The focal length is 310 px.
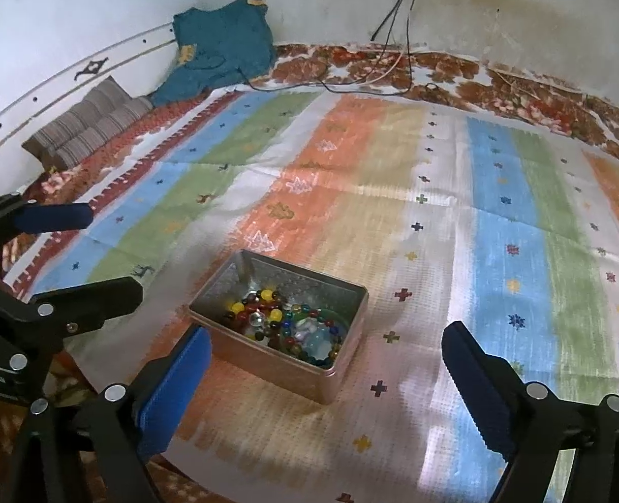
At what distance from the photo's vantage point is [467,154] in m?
0.524

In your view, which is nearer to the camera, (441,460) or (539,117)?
(441,460)

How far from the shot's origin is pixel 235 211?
0.446 m

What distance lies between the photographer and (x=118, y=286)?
0.379ft

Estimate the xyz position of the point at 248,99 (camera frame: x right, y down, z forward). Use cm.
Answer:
(-17.0, -40.9, 76.8)

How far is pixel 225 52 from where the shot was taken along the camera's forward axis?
0.893 m

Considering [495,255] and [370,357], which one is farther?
[495,255]

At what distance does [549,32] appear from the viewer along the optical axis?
1.946 ft

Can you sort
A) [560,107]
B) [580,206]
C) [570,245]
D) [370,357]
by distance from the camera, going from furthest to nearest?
[560,107], [580,206], [570,245], [370,357]

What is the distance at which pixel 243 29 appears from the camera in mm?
950

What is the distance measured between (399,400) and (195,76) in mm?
1032

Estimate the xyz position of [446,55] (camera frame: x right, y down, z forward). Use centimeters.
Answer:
(44.6, -65.5, 81.6)

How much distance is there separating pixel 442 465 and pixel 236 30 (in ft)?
4.323

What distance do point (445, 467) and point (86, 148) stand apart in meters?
0.958

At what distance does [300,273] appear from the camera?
0.295 metres

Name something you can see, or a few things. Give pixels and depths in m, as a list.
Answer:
- striped cloth (511, 228): 0.381 m

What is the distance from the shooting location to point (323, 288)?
29.3 centimetres

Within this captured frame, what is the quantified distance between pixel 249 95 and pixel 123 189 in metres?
0.455
